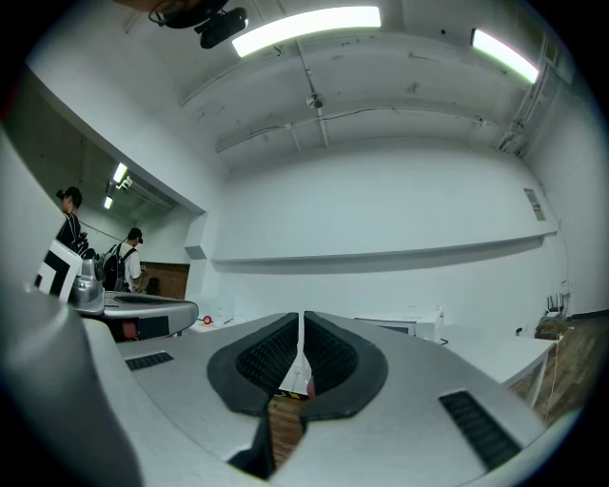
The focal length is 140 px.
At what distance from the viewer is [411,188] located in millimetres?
1274

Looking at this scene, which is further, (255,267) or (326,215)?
(255,267)

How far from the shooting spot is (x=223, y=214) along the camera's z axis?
6.325 feet

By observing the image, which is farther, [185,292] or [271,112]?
[185,292]

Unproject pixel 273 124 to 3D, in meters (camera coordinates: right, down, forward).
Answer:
(-0.417, -1.656, 1.686)

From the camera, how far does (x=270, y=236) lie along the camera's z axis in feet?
5.071

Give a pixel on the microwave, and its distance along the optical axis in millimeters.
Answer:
[404, 325], 514 millimeters

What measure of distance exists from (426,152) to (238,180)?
277.1cm

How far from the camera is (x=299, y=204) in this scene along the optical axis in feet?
5.195

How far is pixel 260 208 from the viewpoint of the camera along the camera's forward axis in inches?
68.29

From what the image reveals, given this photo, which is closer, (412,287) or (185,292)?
(412,287)

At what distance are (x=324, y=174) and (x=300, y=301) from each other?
4.788 ft

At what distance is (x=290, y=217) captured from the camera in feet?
5.107

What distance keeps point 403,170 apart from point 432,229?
765 mm

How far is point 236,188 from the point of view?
6.707ft

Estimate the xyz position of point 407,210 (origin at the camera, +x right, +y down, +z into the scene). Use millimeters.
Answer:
(1022, -299, 1214)

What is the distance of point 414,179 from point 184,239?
3.480 m

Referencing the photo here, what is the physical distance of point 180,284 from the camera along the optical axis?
2.007m
